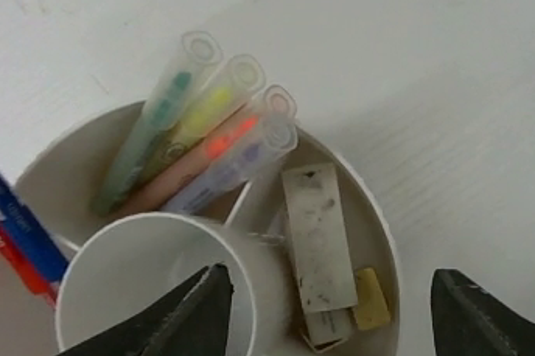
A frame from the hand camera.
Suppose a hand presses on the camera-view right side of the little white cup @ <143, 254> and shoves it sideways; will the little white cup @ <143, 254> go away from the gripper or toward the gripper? away from the gripper
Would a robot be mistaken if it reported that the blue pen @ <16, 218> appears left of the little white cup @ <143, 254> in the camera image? no
